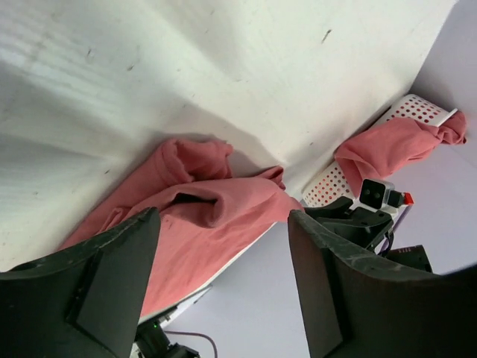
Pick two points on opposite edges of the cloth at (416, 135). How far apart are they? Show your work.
Physical size ≈ 25.3 cm
Edges: (343, 172), (462, 113)
Size in pixels = √((462 - 343)² + (172 - 113)²) = 133 px
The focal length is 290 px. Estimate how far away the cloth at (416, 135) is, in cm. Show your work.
Depth = focal length · physical size / size in pixels = 290 · 25.3 / 133 = 55.2 cm
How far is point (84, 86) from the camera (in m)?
0.108
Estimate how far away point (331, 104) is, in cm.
31.6
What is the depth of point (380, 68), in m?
0.334
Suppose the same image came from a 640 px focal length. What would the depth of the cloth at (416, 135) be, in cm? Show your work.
Depth = focal length · physical size / size in pixels = 640 · 25.3 / 133 = 121.7 cm
